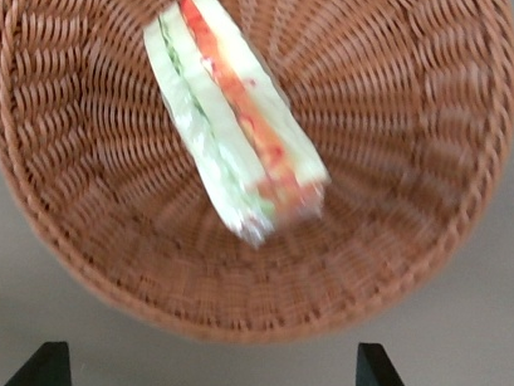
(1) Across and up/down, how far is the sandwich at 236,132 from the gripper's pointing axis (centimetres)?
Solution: Move 0.5cm right and 7.0cm up.
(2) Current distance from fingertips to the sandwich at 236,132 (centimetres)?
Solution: It's 9.8cm.
